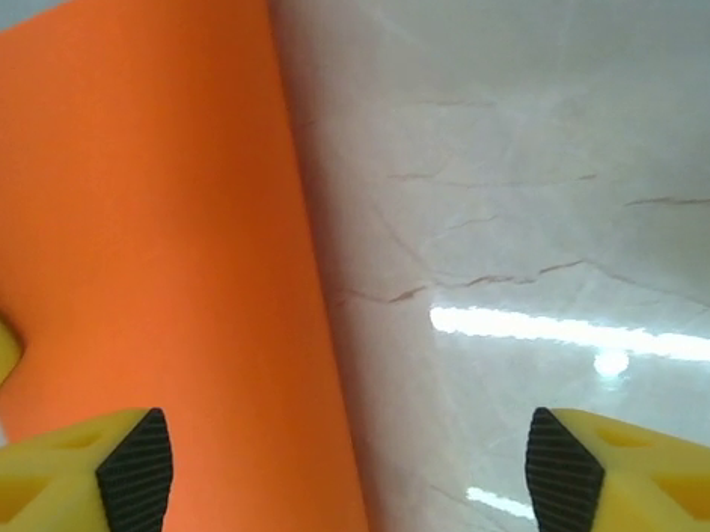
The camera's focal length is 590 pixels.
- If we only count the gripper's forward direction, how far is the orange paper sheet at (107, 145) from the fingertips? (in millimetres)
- 52 millimetres forward.
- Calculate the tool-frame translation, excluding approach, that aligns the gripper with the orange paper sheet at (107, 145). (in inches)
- The gripper should go 2.0 inches to the left and 1.2 inches up.
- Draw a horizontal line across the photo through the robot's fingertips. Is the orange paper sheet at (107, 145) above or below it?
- In the photo, the orange paper sheet at (107, 145) is above the robot's fingertips.
